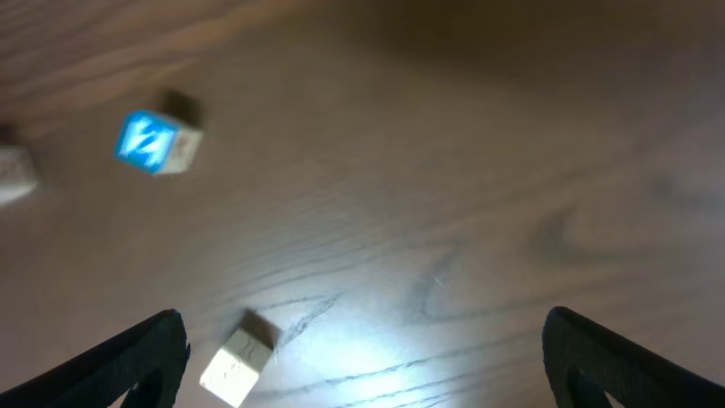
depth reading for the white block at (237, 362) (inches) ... 9.1
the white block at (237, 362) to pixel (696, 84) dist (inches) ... 13.0
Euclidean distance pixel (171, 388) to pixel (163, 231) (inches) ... 7.6
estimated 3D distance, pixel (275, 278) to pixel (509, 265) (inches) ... 6.2
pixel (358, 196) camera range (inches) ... 9.6
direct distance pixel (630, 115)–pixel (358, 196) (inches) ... 6.9
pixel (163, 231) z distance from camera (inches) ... 10.1
